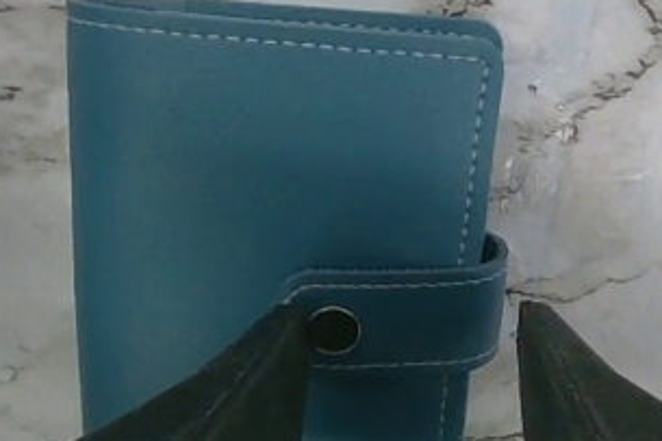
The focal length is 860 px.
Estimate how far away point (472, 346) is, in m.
0.160
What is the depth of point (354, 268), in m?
0.153
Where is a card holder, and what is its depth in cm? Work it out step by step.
Location: (270, 155)
Opposite edges: (77, 273), (504, 273)
Size in pixels = 504 − 77 = 427 px
Physical size ≈ 7.8 cm
Depth = focal length × physical size / size in pixels = 860 × 7.8 / 427 = 15.7 cm
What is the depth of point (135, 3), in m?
0.153
